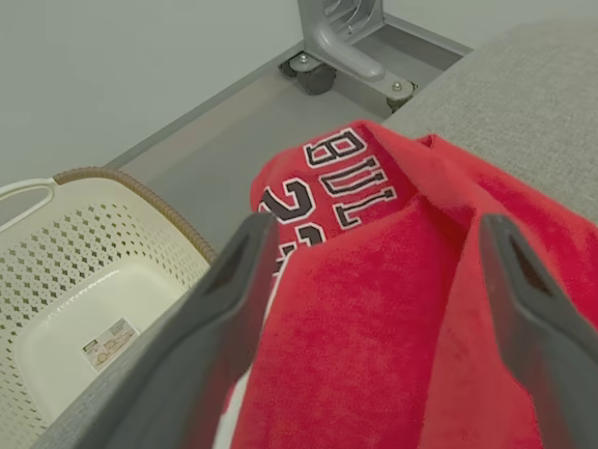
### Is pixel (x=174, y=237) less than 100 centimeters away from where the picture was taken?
yes

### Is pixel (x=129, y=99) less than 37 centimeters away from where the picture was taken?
no

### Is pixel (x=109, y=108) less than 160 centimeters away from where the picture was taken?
yes

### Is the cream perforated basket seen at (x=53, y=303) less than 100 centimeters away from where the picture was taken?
yes

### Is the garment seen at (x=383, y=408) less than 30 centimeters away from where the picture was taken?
yes

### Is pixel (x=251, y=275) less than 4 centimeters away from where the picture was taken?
no

